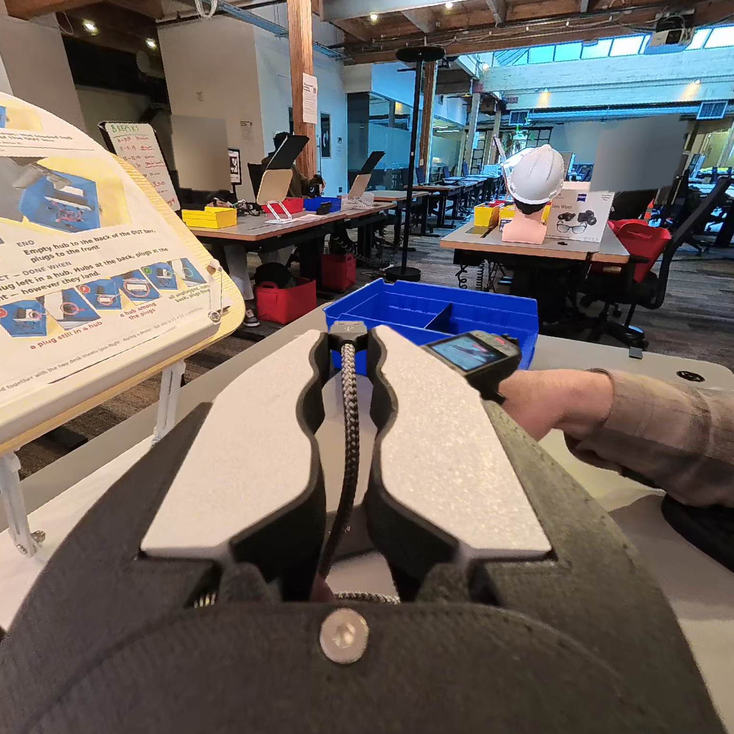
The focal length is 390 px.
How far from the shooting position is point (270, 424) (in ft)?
0.28

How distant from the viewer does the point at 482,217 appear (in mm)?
2220

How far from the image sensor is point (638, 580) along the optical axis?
6.1cm

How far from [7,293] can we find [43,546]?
0.22 meters

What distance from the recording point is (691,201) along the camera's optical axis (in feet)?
15.99

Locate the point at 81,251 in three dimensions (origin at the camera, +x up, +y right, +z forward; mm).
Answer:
(93, -232, 303)

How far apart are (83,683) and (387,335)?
0.10 m

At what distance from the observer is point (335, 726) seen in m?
0.04

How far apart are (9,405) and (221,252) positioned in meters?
2.50

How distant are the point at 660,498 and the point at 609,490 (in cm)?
4.5

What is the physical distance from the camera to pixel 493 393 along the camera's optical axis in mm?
304

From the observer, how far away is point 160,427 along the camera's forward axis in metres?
0.41

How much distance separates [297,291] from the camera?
2921mm

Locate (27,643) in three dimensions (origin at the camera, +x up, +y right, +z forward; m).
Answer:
(-0.037, -0.045, 0.050)

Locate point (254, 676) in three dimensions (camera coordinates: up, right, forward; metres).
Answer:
(-0.036, -0.013, 0.045)

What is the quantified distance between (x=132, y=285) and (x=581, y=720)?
37.0cm

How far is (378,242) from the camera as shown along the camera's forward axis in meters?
4.96

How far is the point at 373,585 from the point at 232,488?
29.0 centimetres
